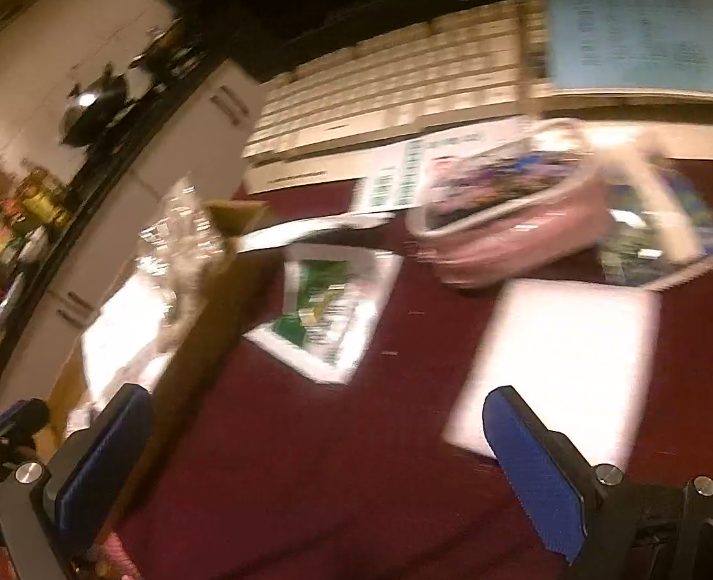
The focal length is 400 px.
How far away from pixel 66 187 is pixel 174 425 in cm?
118.2

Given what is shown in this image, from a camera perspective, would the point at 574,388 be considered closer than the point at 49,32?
Yes

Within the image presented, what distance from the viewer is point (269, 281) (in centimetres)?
29.2

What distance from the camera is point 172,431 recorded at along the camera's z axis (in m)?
0.252

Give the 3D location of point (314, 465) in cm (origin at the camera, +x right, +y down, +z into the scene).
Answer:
(-2.0, 8.9, 18.7)

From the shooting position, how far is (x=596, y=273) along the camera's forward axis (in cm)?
16.0

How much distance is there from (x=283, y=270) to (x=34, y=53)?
1588mm

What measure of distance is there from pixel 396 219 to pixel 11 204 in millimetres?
1285

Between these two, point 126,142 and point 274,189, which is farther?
point 126,142

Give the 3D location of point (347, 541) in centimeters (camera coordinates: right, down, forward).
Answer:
(-0.2, 11.4, 15.5)

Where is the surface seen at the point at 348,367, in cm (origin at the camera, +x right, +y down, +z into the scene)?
(-0.4, 4.1, 21.1)

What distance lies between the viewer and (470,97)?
9.39 inches

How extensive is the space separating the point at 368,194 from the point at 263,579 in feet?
0.815

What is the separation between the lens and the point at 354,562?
0.482ft

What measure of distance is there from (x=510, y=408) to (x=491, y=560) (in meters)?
0.077

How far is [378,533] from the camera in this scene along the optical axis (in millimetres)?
150

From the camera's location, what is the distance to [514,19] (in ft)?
0.773

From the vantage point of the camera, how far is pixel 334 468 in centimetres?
18.1

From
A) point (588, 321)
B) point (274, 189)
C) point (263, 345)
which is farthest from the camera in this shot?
point (274, 189)

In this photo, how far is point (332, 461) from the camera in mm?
184

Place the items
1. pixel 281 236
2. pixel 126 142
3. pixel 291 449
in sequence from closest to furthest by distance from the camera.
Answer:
1. pixel 291 449
2. pixel 281 236
3. pixel 126 142

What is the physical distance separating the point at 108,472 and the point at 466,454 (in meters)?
0.134

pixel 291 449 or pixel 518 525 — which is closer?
pixel 518 525
